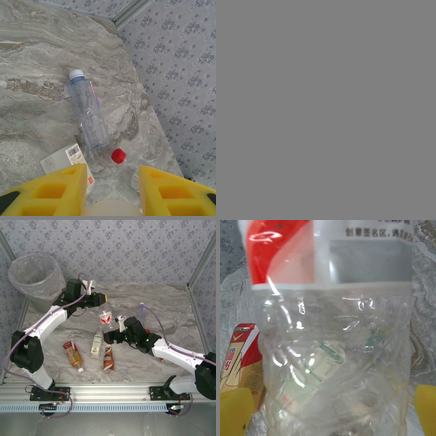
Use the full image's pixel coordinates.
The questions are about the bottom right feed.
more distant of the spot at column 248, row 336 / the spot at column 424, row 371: spot at column 248, row 336
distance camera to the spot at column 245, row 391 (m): 0.089
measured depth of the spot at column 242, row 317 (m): 0.416
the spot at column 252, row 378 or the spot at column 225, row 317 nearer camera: spot at column 252, row 378
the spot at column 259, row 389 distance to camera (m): 0.279
